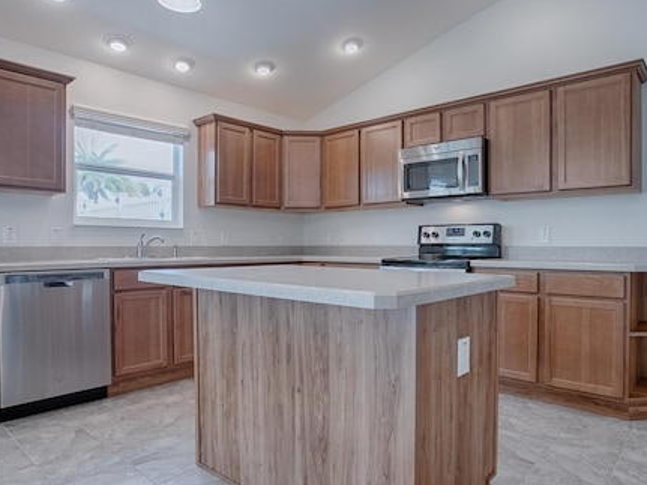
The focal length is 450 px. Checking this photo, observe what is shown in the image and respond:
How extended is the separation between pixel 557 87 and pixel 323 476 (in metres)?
3.12

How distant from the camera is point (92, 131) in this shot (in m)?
4.06

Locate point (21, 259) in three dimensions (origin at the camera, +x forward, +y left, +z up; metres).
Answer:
(3.60, 2.23, -0.13)

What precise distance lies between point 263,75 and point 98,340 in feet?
9.32

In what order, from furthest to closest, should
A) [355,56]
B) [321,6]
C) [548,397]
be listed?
[355,56] > [321,6] > [548,397]

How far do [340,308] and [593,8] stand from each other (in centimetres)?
343

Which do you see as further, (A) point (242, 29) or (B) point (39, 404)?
(A) point (242, 29)

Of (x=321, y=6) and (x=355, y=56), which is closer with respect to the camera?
(x=321, y=6)

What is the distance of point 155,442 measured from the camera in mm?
2605

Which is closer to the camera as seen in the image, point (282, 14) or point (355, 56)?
point (282, 14)

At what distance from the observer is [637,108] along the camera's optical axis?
298 centimetres

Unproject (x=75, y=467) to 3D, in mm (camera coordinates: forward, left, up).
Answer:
(2323, 1210, -1113)

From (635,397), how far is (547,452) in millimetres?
937

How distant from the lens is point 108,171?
13.6 ft

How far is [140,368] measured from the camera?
3.57 meters

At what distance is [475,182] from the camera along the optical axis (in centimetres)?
365

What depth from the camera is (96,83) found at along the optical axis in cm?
402

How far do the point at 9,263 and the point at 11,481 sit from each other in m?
1.57

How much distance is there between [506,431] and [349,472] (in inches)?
57.9

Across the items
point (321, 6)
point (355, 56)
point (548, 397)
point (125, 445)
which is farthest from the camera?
point (355, 56)

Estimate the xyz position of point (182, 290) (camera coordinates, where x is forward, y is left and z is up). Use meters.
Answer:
(3.81, 1.14, -0.40)

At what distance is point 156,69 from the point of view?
13.9ft

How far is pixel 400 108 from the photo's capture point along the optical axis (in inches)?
183
